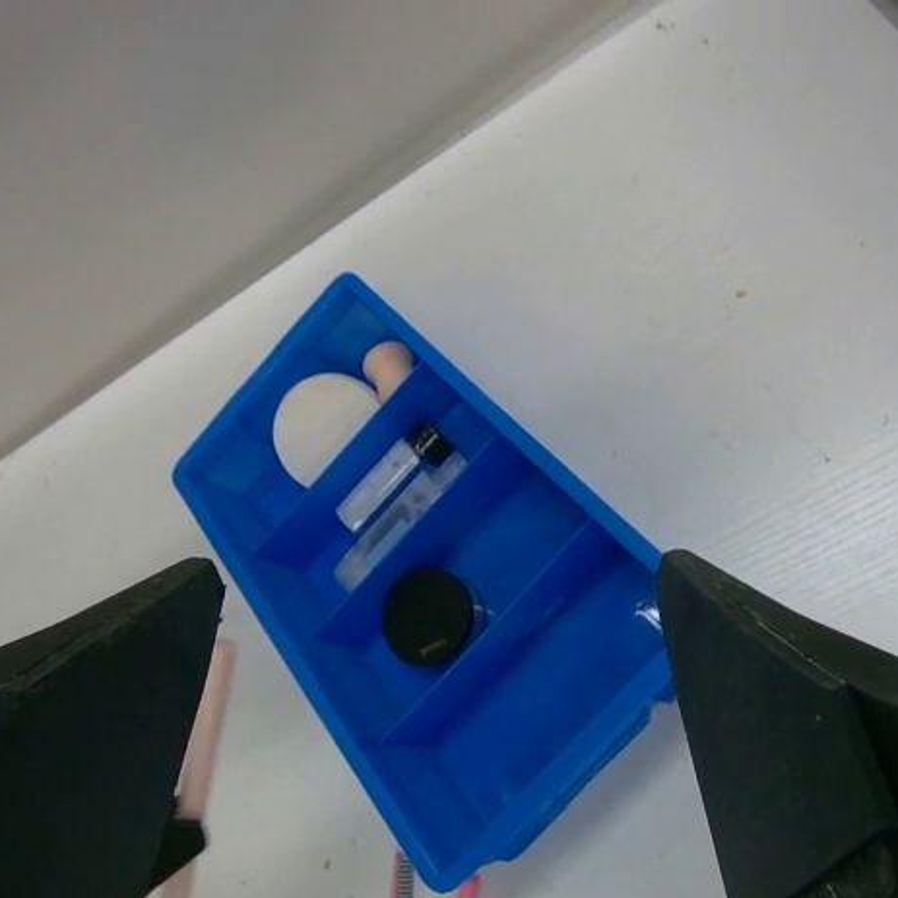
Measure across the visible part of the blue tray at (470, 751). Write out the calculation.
Real size ~ 19.3 cm
Opposite edges: (309, 697), (541, 447)
Apparent size = sqrt((541 - 309)**2 + (697 - 447)**2) = 341 px
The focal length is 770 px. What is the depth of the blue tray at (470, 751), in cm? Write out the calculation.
Depth = focal length * real size / apparent size = 770 * 19.3 / 341 = 43.6 cm
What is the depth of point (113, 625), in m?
0.11
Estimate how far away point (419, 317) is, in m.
0.59
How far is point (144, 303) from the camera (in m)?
0.71
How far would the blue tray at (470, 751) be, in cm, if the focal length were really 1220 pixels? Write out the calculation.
Depth = focal length * real size / apparent size = 1220 * 19.3 / 341 = 69.0 cm
